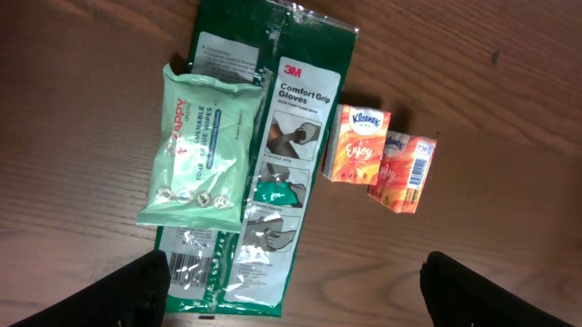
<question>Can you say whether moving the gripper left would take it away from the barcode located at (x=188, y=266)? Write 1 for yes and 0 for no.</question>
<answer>0</answer>
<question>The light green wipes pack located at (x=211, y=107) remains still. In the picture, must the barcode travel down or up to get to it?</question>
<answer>up</answer>
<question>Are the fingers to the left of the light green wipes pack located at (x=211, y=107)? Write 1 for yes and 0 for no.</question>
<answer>0</answer>
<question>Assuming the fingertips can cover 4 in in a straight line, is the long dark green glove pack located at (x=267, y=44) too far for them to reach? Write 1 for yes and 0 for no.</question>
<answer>1</answer>
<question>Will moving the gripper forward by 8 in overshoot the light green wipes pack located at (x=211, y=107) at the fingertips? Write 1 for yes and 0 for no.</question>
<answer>1</answer>
